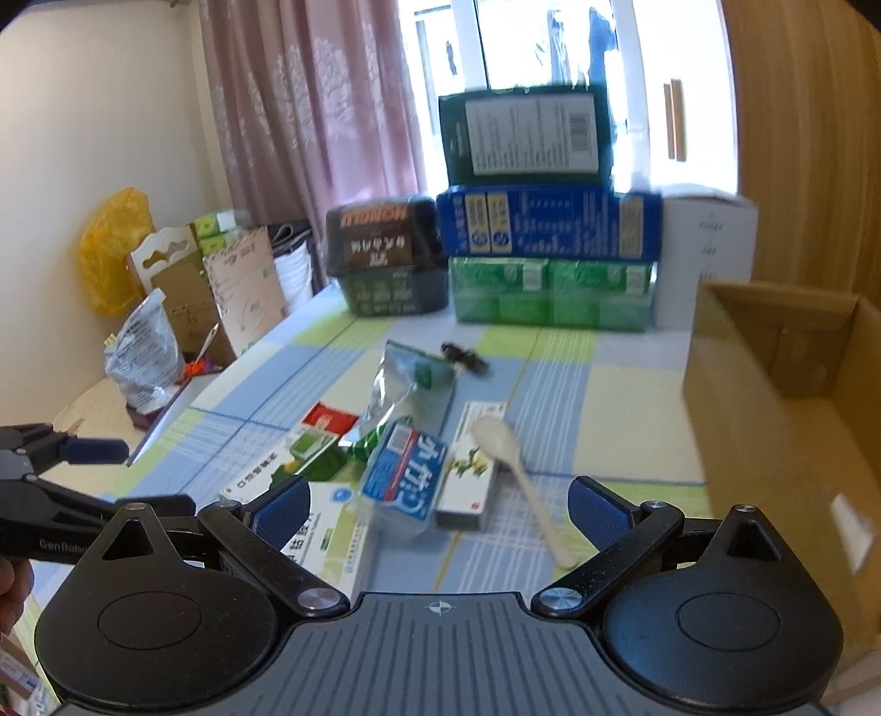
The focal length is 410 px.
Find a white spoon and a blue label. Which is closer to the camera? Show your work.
White spoon: pixel (494, 436), depth ≈ 33.8 cm
Blue label: pixel (402, 478), depth ≈ 28.7 cm
Compare the depths: 28.7 < 33.8
Closer: blue label
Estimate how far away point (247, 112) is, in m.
1.410
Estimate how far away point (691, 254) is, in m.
0.425
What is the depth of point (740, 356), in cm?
22.0
